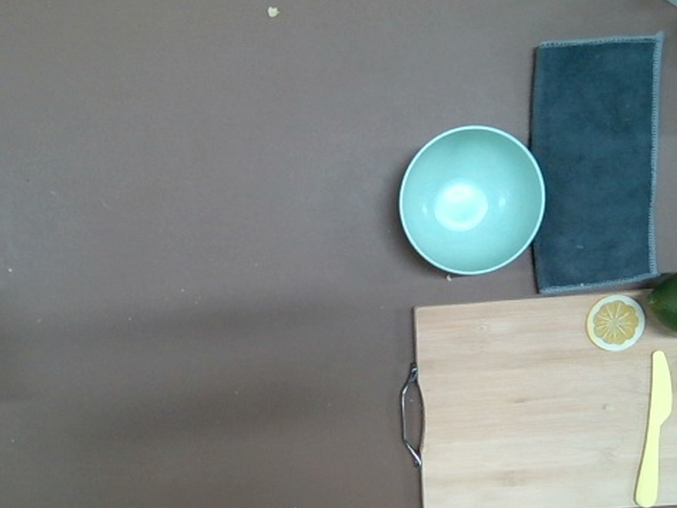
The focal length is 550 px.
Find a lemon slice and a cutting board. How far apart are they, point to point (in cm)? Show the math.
Lemon slice: pixel (617, 316), depth ~ 56.1 cm
Cutting board: pixel (535, 413), depth ~ 58.4 cm
Offset in the image plane ~ 12.8 cm
Depth offset = 58.4 - 56.1 = 2.3 cm
Straight-line distance = sqrt(offset in the image plane**2 + depth offset**2) = sqrt(12.8**2 + 2.3**2) = 13.0 cm
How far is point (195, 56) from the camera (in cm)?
53.2
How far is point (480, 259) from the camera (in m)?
0.534
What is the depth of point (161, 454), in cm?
60.6
